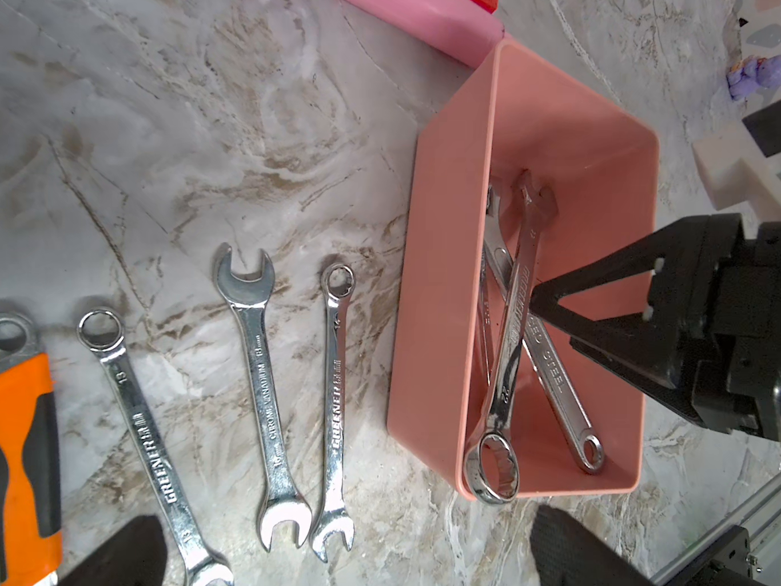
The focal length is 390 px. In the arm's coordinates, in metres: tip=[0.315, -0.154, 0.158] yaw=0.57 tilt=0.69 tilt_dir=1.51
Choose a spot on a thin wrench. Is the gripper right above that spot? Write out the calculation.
Thin wrench: at (334, 522)
Where the gripper would land: (239, 422)
Offset right in the picture ≈ 0.060 m
Offset up in the picture ≈ -0.064 m
Picture right, in the arm's axes = (cos(yaw), sin(yaw)) = (cos(0.57), sin(0.57)) = (0.842, 0.540)
Picture up, in the arm's axes = (-sin(yaw), cos(yaw)) = (-0.540, 0.842)
Move = offset right × picture right + offset up × picture up = 0.060 × (0.842, 0.540) + (-0.064) × (-0.540, 0.842) = (0.085, -0.021) m
New position = tip + move = (0.315, -0.154) + (0.085, -0.021) = (0.400, -0.175) m
Distance to move = √(0.085² + (-0.021)²) = 0.088 m
Lined up (within 0.02 m)? 0.088 ≥ 0.02, so no
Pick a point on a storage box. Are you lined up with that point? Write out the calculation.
Storage box: at (521, 119)
Where the gripper would land: (239, 422)
Offset right in the picture ≈ 0.172 m
Offset up in the picture ≈ 0.185 m
Picture right, in the arm's axes = (cos(yaw), sin(yaw)) = (cos(0.57), sin(0.57)) = (0.842, 0.540)
Picture up, in the arm's axes = (-sin(yaw), cos(yaw)) = (-0.540, 0.842)
Move = offset right × picture right + offset up × picture up = 0.172 × (0.842, 0.540) + 0.185 × (-0.540, 0.842) = (0.045, 0.249) m
New position = tip + move = (0.315, -0.154) + (0.045, 0.249) = (0.360, 0.095) m
Distance to move = √(0.045² + 0.249²) = 0.253 m
Lined up (within 0.02 m)? 0.253 ≥ 0.02, so no
